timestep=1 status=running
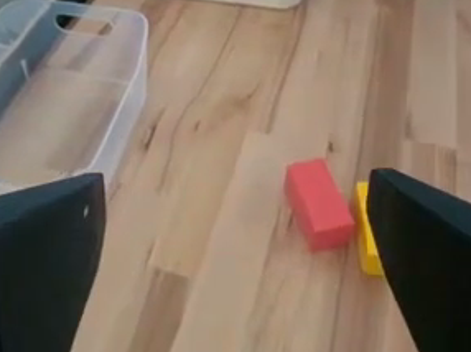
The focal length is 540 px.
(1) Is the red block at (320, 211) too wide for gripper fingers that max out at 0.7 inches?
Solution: Yes
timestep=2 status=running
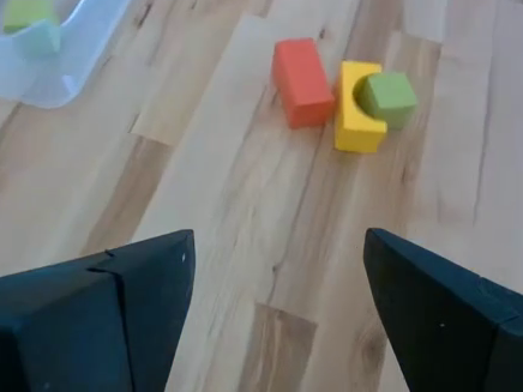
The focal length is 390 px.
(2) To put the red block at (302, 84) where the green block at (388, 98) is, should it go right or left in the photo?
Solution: right
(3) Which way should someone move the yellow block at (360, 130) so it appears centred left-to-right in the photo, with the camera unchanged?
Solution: left
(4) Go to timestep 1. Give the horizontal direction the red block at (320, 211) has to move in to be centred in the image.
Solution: left
